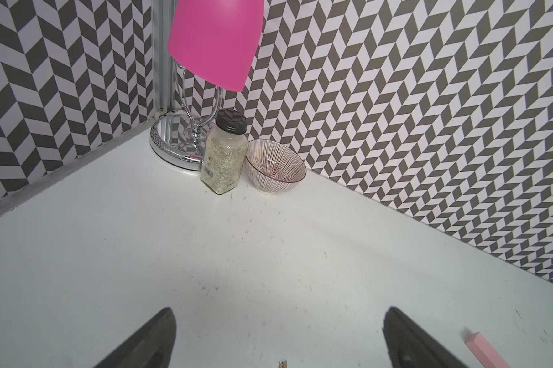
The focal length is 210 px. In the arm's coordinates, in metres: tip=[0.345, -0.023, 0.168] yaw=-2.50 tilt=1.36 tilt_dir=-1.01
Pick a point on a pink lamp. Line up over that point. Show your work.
Pink lamp: pixel (215, 38)
Where the gripper would land: below the picture
Error right in the picture ≈ -0.076 m
Error up in the picture ≈ 0.188 m
Picture right, in the arm's axes = (cos(yaw), sin(yaw)) = (cos(-2.50), sin(-2.50)) = (-0.801, -0.598)
Picture up, in the arm's axes = (-sin(yaw), cos(yaw)) = (0.598, -0.801)
Move = error right × picture right + error up × picture up = -0.076 × (-0.801, -0.598) + 0.188 × (0.598, -0.801) = (0.173, -0.105) m
New position = tip + move = (0.345, -0.023) + (0.173, -0.105) = (0.518, -0.128) m
Length of the move = √(0.173² + (-0.105)²) = 0.202 m
Lined up before the move (within 0.02 m)? 0.202 ≥ 0.02, so no
